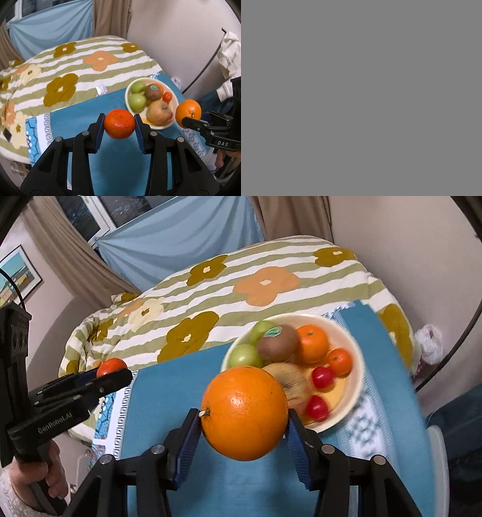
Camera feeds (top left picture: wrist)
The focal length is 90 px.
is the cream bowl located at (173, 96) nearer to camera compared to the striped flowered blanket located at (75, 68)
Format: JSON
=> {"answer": true}
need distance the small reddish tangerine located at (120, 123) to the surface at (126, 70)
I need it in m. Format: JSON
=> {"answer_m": 0.63}
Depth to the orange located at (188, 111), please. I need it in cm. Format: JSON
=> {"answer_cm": 13}
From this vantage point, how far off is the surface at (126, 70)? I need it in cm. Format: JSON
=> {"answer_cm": 70}
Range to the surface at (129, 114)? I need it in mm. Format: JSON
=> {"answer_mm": 108}
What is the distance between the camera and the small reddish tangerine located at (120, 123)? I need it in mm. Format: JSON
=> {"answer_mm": 96}
